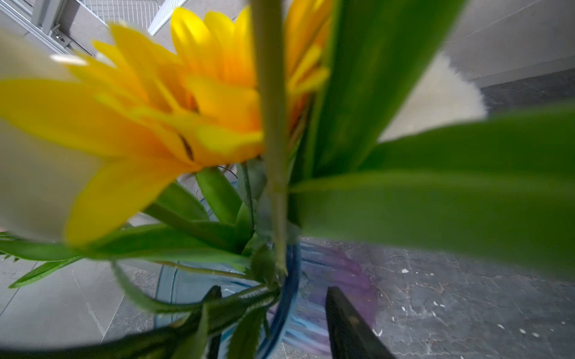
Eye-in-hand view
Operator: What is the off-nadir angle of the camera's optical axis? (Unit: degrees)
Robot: 43
